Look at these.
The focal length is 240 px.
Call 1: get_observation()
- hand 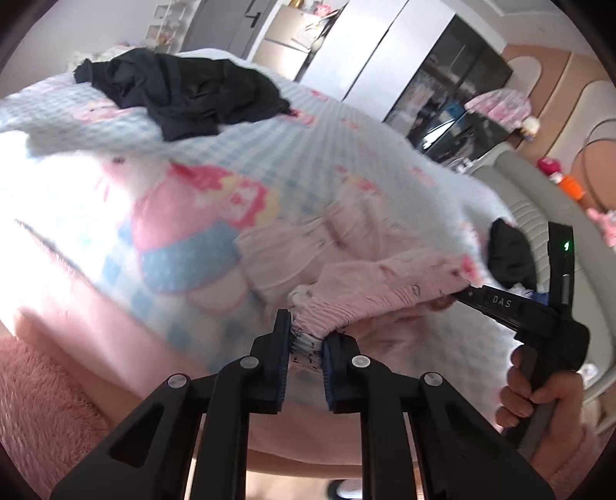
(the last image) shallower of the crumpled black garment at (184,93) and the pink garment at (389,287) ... pink garment
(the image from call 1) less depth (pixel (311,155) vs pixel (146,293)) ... pixel (146,293)
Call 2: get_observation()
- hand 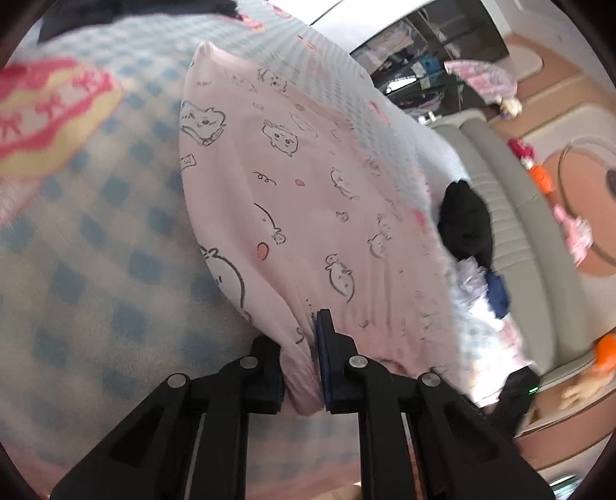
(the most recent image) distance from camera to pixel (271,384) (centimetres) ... 7.2
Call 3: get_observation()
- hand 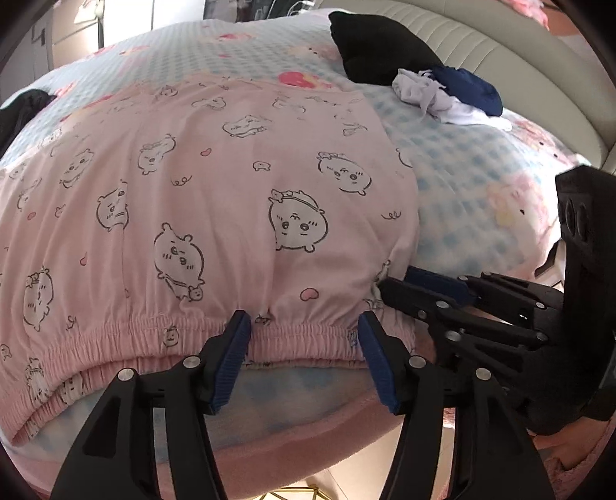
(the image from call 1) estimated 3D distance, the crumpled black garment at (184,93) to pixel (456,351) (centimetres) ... 59.2
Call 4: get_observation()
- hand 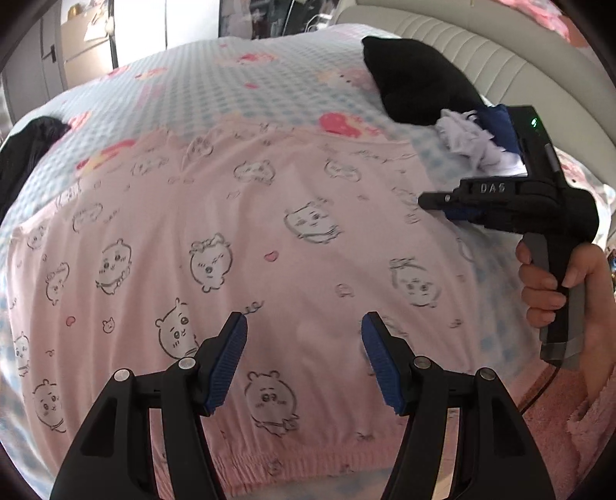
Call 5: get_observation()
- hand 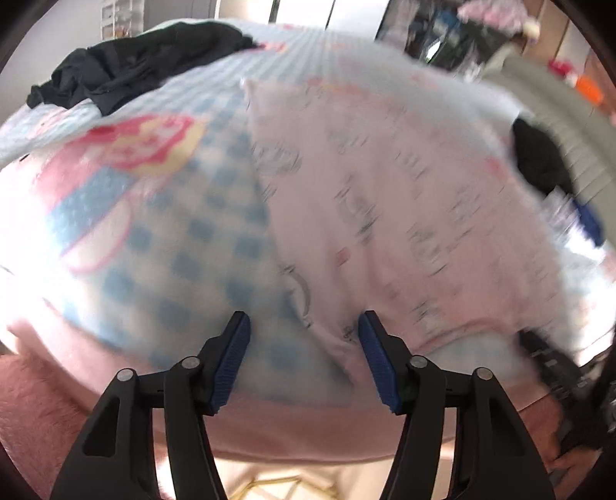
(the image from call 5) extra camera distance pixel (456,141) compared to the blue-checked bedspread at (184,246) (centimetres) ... 20.5
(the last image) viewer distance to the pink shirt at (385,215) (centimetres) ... 16.2
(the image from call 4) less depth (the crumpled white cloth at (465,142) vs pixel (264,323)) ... pixel (264,323)
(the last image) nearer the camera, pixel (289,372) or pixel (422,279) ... pixel (289,372)
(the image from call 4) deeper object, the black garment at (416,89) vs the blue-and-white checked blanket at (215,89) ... blue-and-white checked blanket
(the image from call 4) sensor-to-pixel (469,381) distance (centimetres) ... 6.1
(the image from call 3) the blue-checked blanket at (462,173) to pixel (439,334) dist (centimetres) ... 22.6
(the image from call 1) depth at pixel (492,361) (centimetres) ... 25.5
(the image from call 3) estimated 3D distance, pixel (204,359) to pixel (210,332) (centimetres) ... 2.5
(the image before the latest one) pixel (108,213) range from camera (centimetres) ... 16.4
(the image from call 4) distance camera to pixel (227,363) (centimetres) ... 8.4
